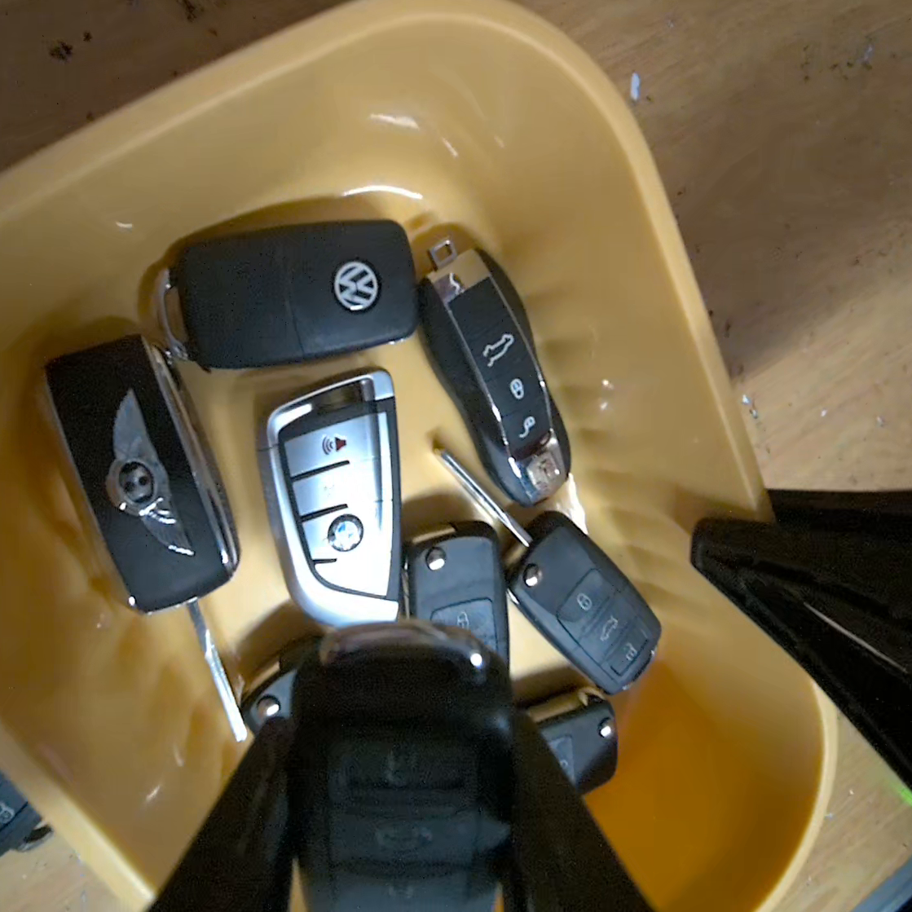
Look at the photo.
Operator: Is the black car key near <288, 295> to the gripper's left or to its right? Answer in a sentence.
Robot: The black car key near <288, 295> is positioned to the gripper's left.
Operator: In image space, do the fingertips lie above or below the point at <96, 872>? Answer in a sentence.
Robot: In the picture, the fingertips are above the point at <96, 872>.
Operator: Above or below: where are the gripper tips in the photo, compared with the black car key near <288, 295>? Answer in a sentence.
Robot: In the photo, the gripper tips are below the black car key near <288, 295>.
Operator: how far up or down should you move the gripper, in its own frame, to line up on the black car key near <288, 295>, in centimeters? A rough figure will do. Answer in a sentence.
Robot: The gripper's vertical error to the black car key near <288, 295>, expressed in its own frame, is 5 cm up.
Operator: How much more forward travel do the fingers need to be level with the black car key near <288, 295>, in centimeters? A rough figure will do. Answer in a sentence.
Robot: The fingertips would draw level with the black car key near <288, 295> after a forward move of 8 cm.
